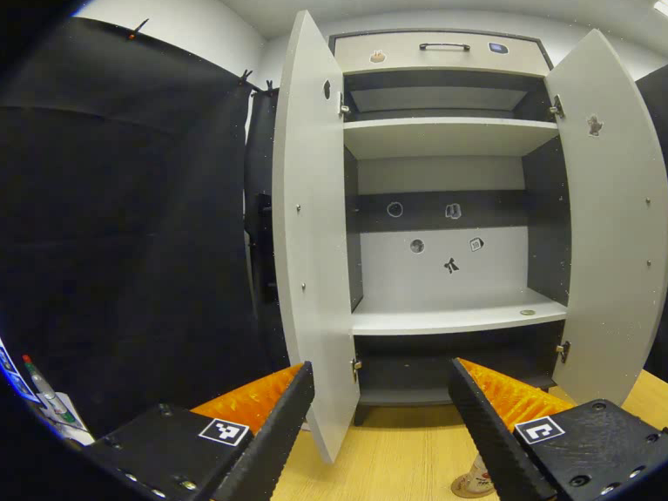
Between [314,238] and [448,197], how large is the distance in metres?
0.495

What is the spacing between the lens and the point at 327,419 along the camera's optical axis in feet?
1.100

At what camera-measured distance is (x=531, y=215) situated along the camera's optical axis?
0.606 meters

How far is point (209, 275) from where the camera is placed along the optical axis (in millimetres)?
971

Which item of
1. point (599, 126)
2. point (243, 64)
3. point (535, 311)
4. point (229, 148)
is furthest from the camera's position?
point (243, 64)

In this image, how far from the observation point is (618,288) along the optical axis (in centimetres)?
25.2

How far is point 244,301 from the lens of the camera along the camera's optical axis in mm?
1130

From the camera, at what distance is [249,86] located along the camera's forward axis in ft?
3.485

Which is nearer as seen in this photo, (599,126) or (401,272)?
(599,126)

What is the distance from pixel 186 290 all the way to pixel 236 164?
60.8cm

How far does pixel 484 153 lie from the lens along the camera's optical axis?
2.074ft

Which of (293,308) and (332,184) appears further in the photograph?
(332,184)

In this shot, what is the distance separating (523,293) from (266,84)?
1.485 metres

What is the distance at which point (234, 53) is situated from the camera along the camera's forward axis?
4.373 ft

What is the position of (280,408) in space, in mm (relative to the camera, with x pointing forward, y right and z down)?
(100, -26, 76)

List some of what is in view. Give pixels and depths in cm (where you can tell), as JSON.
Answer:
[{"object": "grey cabinet", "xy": [448, 321], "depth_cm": 50.2}, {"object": "round coaster", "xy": [462, 491]}]

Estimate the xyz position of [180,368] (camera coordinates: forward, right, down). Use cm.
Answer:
(81.3, -57.3, 47.3)

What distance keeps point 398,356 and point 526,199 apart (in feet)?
2.045
